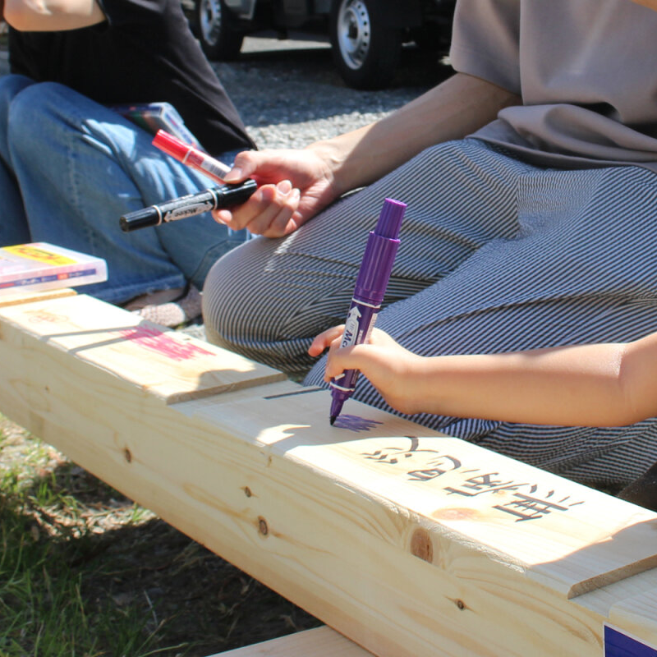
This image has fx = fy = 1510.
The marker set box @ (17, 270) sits 133.1 centimetres from the camera.
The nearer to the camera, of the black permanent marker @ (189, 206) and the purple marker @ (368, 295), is the purple marker.
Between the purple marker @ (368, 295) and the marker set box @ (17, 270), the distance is 43.9 centimetres.
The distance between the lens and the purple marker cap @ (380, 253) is 98.2 centimetres.
